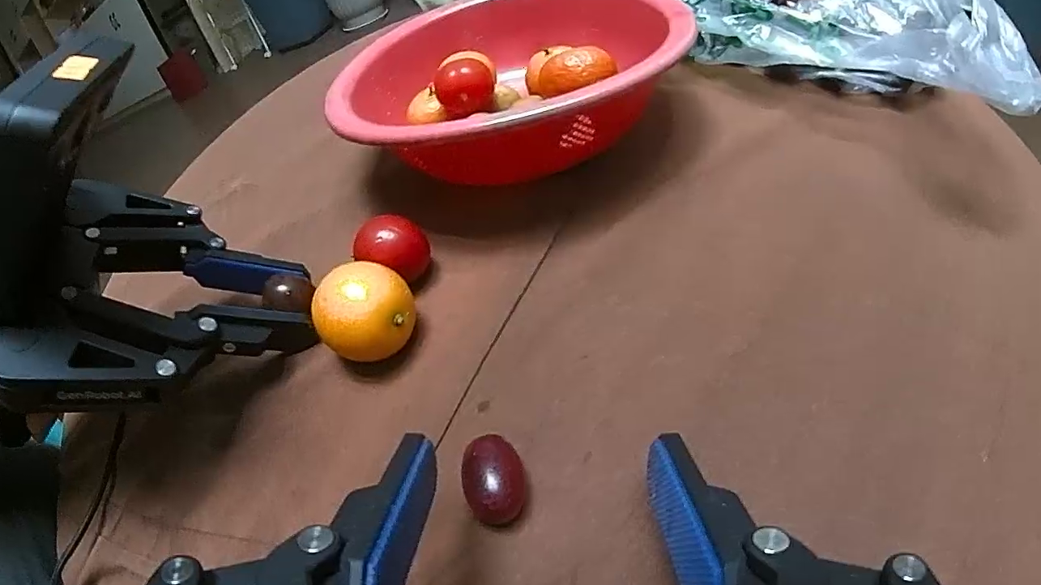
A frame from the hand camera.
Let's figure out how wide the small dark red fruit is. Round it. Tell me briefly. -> To fit around the small dark red fruit, the fingers should spread 0.02 meters.
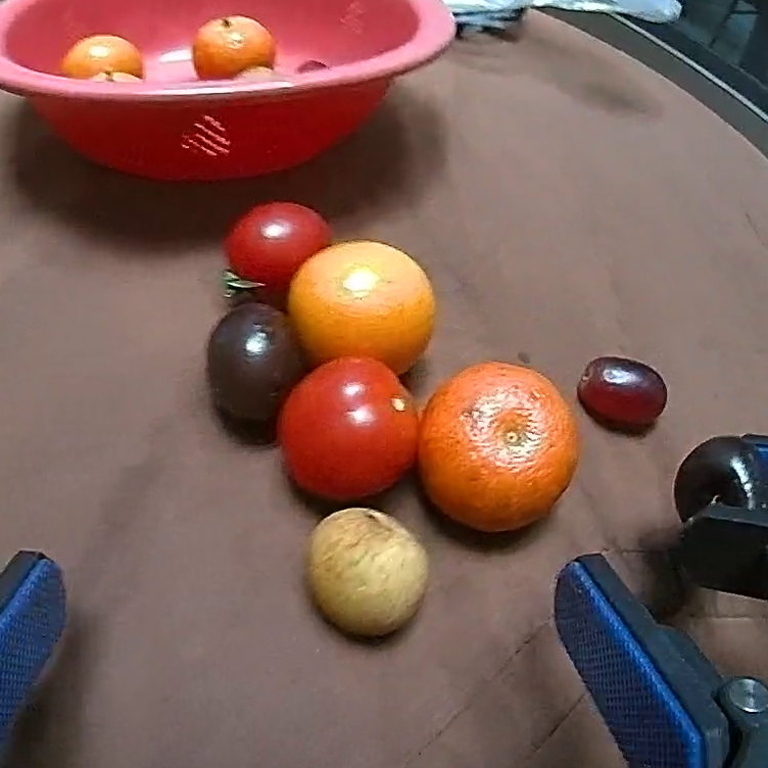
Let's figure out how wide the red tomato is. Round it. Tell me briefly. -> To fit around the red tomato, the fingers should spread 0.03 meters.
